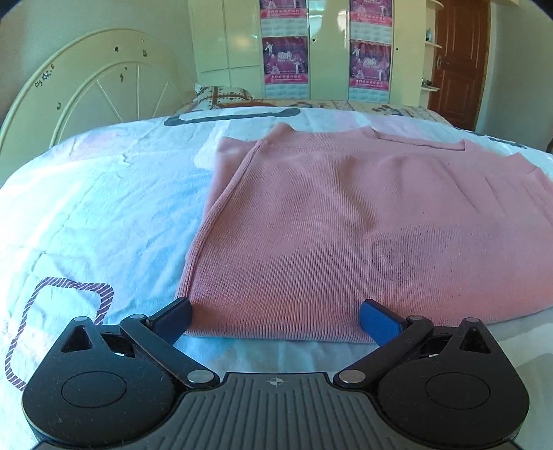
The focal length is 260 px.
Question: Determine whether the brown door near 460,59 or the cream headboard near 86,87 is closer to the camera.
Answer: cream headboard

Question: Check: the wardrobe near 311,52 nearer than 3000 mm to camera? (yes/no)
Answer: Yes

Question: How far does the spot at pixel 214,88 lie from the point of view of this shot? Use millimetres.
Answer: 1350

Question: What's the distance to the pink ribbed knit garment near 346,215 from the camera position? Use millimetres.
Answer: 193

